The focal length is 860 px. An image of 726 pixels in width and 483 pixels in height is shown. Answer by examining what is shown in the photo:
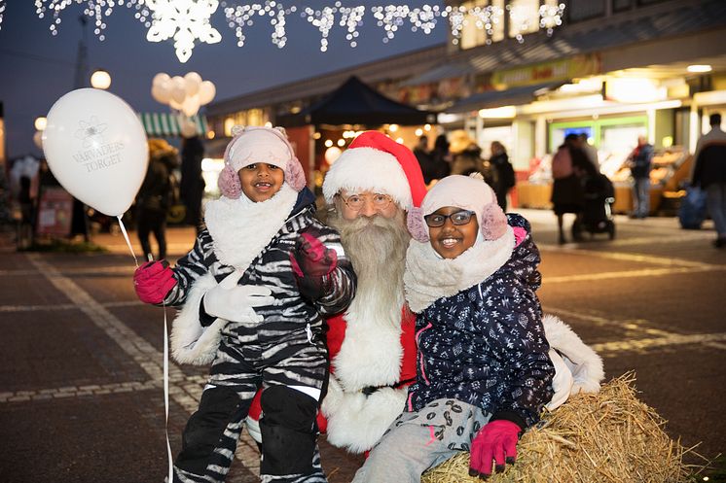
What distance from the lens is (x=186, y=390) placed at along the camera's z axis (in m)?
5.76

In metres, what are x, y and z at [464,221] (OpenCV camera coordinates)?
(0.38, -0.08, 3.24)

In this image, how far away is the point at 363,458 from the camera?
14.4 feet

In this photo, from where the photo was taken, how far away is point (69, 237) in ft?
54.9

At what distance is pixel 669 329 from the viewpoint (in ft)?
24.3

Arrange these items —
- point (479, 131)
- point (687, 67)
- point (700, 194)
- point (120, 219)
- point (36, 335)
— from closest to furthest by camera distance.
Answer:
point (120, 219), point (36, 335), point (700, 194), point (687, 67), point (479, 131)

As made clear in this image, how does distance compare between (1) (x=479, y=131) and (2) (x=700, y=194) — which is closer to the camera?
(2) (x=700, y=194)

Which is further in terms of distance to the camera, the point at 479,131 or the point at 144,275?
the point at 479,131

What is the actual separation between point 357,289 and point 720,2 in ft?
61.3

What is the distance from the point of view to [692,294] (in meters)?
9.13

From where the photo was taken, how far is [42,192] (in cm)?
1683

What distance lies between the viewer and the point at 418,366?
3375 millimetres

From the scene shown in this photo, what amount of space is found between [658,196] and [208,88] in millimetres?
10799

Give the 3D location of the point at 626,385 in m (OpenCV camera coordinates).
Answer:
(1.02, 0.56, 3.33)

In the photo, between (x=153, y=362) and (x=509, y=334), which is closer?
(x=509, y=334)

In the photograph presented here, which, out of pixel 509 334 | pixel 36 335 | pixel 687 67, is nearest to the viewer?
pixel 509 334

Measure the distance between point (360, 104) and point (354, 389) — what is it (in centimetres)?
1361

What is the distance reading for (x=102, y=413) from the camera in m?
5.29

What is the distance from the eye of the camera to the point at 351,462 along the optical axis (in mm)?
4441

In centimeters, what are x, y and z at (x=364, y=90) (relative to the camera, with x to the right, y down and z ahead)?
(3, -302, 1719)

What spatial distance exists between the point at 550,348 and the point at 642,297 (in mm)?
6178

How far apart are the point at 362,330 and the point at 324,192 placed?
0.73m

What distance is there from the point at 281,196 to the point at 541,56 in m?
22.1
